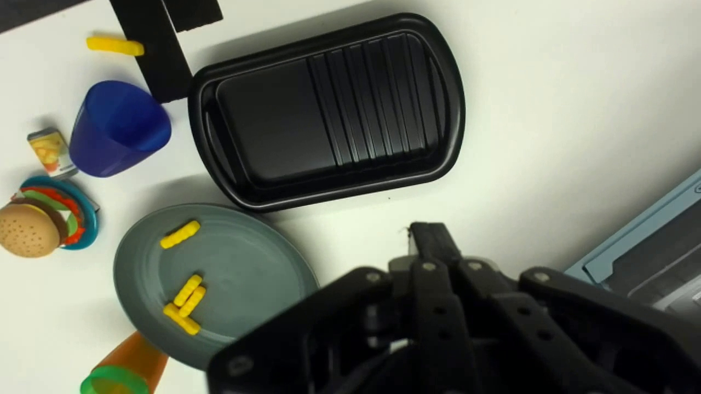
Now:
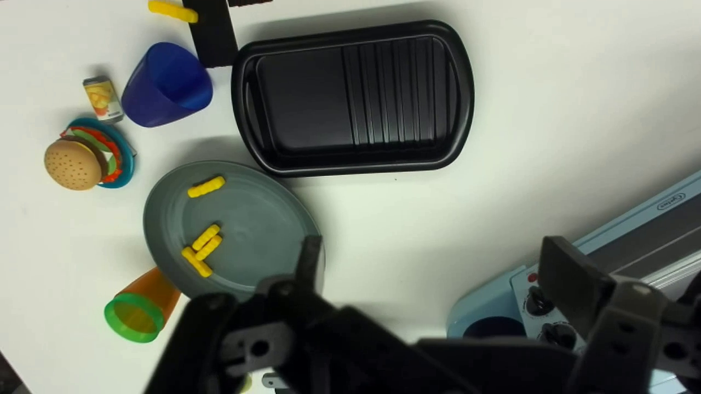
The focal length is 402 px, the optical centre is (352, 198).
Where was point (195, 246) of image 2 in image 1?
[177, 302]
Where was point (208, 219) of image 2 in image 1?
[187, 270]
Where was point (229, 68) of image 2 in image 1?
[185, 99]
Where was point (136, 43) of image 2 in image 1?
[78, 86]
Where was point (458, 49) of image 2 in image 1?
[437, 42]
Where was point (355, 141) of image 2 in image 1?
[337, 161]
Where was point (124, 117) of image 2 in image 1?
[77, 169]
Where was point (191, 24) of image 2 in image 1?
[138, 57]
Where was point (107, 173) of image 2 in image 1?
[68, 234]
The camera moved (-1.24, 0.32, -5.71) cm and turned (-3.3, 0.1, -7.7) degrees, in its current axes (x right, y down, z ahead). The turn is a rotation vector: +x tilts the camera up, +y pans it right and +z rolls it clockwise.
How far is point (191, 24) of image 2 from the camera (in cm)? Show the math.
In image 1: (138, 57)
Lens distortion: small
With the camera's turn undone = (138, 57) rotated by (3.3, -0.1, 7.7) degrees = (155, 2)
Disparity in x = 155 - 191 = -36 px
Pixels from centre = 155 - 352 = -197 px
Depth = (focal length × move right - pixels from centre × move ahead) / disparity = (402 × (-1.24) - (-197) × (-5.71)) / (-36) = (-498.48 - 1124.87) / (-36) = -1623.35 / (-36) = 45.1 cm
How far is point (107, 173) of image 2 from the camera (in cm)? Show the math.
In image 1: (68, 234)
Lens distortion: small
With the camera's turn undone = (68, 234) rotated by (3.3, -0.1, 7.7) degrees = (66, 172)
Disparity in x = 66 - 107 = -41 px
Pixels from centre = 66 - 352 = -286 px
Depth = (focal length × move right - pixels from centre × move ahead) / disparity = (402 × (-1.24) - (-286) × (-5.71)) / (-41) = (-498.48 - 1633.06) / (-41) = -2131.54 / (-41) = 52.0 cm
